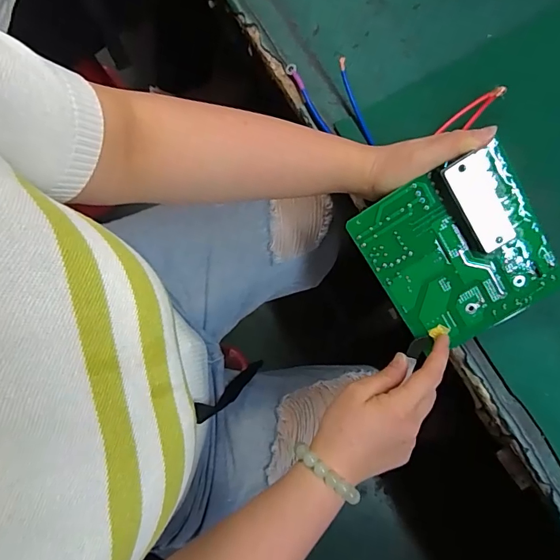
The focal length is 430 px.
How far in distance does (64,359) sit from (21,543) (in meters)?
0.081

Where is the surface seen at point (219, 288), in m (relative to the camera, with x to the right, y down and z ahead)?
(-0.071, 0.010, 0.517)

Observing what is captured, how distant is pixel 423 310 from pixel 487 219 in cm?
9.6

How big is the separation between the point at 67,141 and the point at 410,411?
31.8 centimetres

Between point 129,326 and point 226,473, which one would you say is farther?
point 226,473

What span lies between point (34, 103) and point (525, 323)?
0.453m

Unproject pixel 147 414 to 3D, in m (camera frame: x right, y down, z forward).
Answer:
(-0.078, 0.080, 0.258)

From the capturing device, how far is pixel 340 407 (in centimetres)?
35.5

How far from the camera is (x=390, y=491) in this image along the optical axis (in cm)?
101.0

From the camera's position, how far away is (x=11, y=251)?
0.211 m

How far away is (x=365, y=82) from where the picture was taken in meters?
0.463

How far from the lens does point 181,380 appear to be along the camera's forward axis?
0.292 metres

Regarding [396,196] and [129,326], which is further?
[396,196]

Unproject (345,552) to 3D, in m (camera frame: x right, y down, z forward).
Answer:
(0.160, 0.653, 1.007)

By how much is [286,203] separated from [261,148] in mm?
126

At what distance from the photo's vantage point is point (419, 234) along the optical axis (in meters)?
0.366

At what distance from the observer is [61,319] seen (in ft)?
0.739

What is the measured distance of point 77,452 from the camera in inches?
8.56

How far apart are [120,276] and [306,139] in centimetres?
19.8

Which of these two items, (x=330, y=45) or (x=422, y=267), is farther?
(x=330, y=45)

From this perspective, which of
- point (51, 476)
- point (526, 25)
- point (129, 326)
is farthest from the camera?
point (526, 25)

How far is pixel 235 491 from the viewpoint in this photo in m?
0.502

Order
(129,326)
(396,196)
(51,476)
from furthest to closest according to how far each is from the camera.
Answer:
(396,196) → (129,326) → (51,476)
